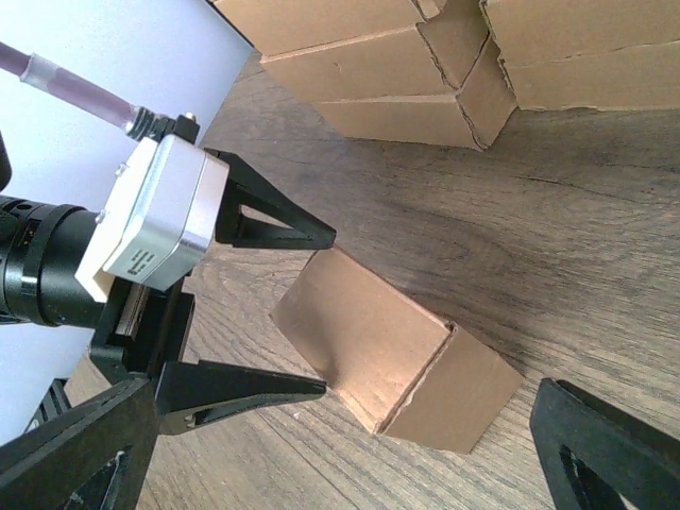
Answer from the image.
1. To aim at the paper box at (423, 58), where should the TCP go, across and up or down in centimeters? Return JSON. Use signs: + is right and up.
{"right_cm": 5.4, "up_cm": 7.4}
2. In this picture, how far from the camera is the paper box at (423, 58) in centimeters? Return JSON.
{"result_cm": 28.2}
